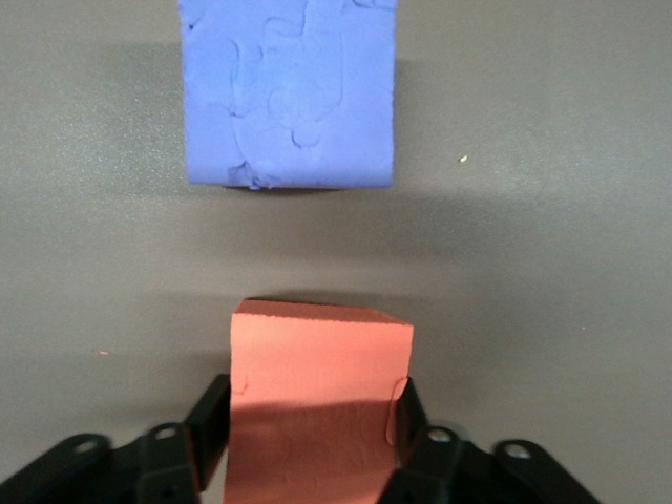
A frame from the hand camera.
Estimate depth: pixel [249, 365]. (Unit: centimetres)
Maybe 13.5 centimetres.
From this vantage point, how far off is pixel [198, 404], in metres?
0.132 metres.
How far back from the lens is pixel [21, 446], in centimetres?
Roughly 17.9 centimetres from the viewpoint.
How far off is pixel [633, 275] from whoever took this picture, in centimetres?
The depth is 20.7 centimetres.
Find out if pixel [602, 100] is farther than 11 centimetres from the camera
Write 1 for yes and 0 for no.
1
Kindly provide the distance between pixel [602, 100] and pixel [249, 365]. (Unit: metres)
The distance is about 0.198 metres.
